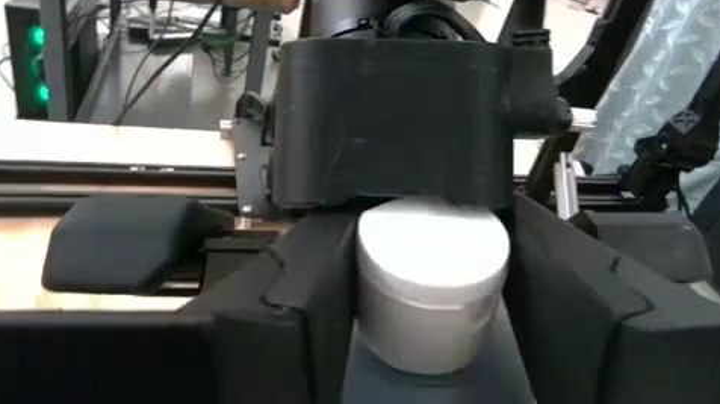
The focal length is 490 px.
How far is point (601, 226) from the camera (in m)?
0.143
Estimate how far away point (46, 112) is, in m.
1.722
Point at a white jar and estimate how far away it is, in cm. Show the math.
Pixel: (431, 244)
Edges: (433, 198), (433, 374)
Apparent size = 374 - 198 = 176 px
Real size ≈ 3.1 cm
Depth = focal length × real size / apparent size = 490 × 3.1 / 176 = 8.6 cm
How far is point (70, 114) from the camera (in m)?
1.548
